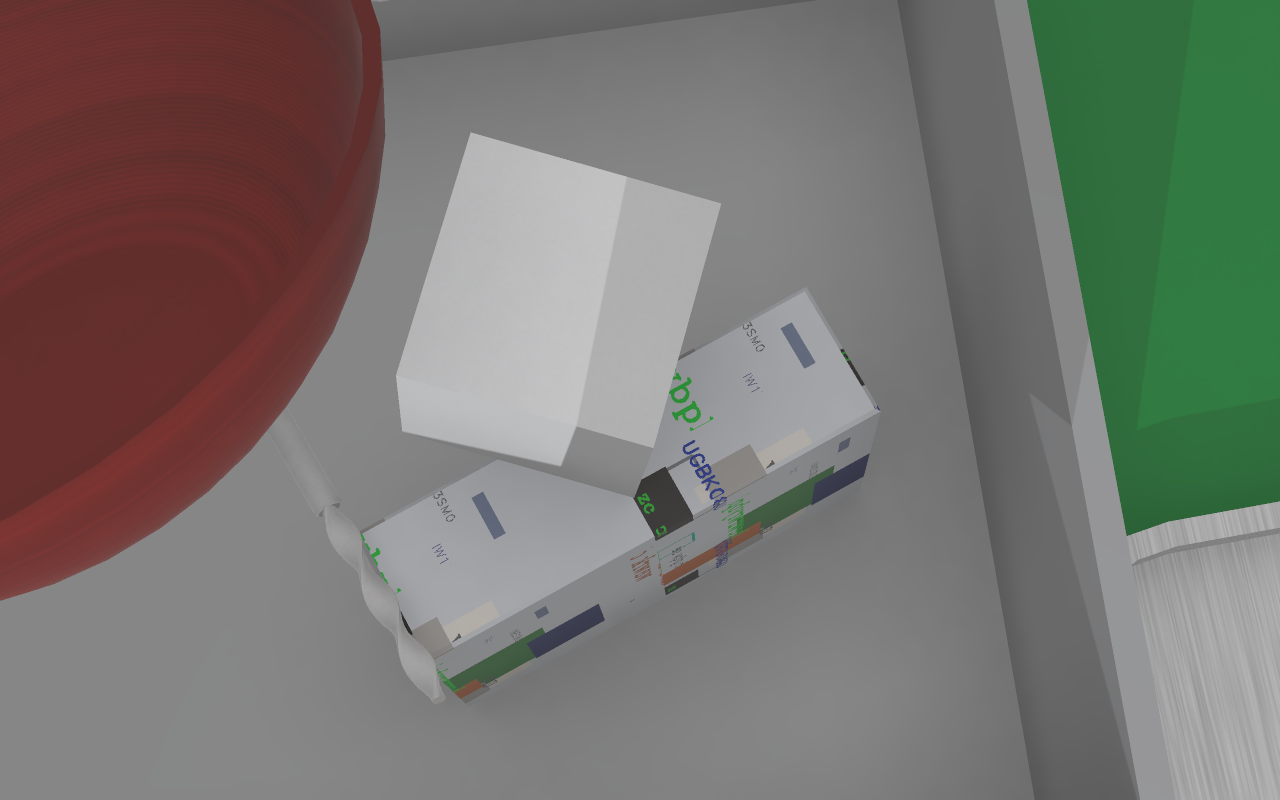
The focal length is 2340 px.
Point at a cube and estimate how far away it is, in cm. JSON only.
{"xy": [553, 315], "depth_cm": 37.5}
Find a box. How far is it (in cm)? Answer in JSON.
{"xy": [613, 556], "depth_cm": 41.0}
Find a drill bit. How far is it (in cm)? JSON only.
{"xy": [352, 550], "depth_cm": 40.9}
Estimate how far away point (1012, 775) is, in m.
0.469
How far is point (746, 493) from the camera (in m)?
0.420
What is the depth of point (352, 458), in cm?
49.0
